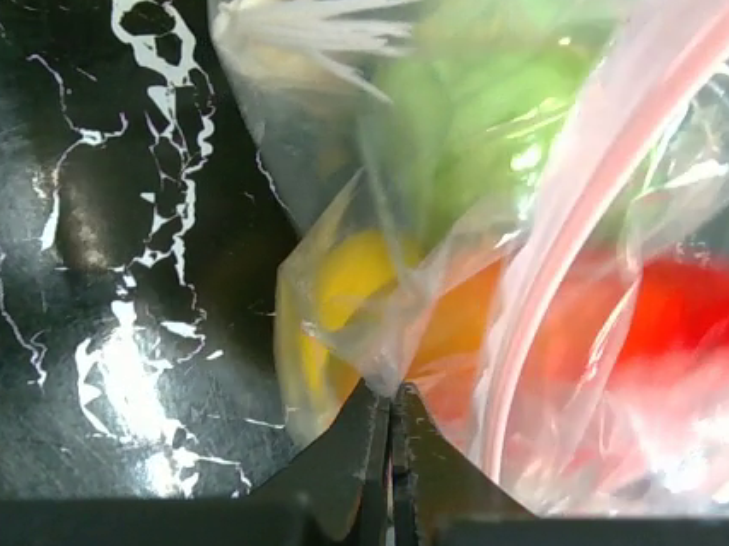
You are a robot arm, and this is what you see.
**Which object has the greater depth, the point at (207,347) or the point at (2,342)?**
point at (207,347)

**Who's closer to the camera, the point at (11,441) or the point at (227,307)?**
point at (11,441)

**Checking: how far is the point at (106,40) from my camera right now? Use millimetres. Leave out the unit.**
222

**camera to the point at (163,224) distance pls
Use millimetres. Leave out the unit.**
237

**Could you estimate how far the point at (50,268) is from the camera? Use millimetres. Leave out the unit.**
219

